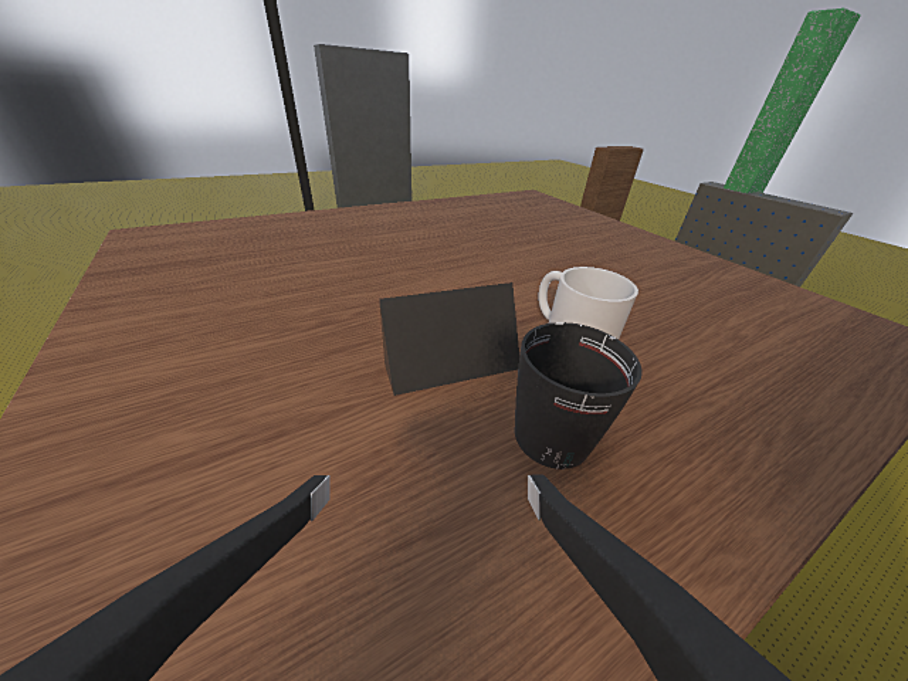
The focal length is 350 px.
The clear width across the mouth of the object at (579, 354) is 77 mm.
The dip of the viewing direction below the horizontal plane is 36 deg.
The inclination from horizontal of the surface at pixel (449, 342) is 60 deg.
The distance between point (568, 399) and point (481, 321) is 148 mm.
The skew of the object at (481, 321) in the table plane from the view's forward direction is 68 deg.
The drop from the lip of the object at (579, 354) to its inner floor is 89 mm.
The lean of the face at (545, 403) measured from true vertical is 5 deg.
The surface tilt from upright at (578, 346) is 4 deg.
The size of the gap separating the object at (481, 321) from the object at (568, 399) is 54 mm.
